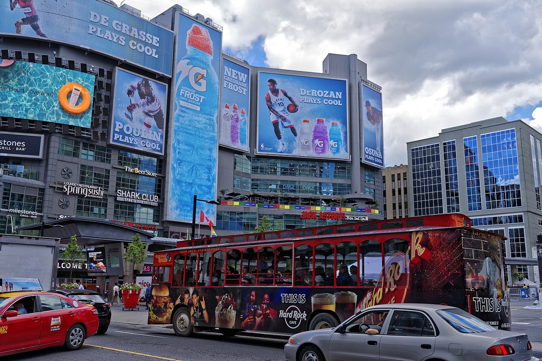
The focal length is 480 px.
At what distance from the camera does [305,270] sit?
14.5 metres

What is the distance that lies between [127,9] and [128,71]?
10951 mm

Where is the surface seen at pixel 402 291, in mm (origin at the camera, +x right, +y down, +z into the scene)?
(3298, 2780, 12047)

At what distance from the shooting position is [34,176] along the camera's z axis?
6456 cm

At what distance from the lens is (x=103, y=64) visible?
7188 centimetres

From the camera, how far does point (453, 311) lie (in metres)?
8.45

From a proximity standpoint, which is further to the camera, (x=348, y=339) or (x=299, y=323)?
(x=299, y=323)

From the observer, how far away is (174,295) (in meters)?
18.4

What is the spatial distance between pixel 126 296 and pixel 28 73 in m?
44.2

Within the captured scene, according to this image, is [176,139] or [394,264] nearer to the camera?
[394,264]

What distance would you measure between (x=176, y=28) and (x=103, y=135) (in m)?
22.0

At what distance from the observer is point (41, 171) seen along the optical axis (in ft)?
213

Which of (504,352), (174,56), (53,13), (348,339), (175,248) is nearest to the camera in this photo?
(504,352)

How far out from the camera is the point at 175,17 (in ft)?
260

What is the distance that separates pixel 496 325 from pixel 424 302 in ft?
5.79

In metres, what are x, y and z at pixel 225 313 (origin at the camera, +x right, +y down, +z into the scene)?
(-1.55, 4.55, 16.39)

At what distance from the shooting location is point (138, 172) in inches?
2894

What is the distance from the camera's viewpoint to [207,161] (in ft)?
259

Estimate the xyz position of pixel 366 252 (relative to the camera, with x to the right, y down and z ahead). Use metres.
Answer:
(2.60, 1.96, 13.11)

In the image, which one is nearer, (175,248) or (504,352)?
(504,352)

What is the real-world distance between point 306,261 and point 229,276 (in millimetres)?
3319

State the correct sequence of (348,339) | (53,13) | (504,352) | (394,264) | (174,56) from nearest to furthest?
(504,352) < (348,339) < (394,264) < (53,13) < (174,56)

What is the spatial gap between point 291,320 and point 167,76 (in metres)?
68.1
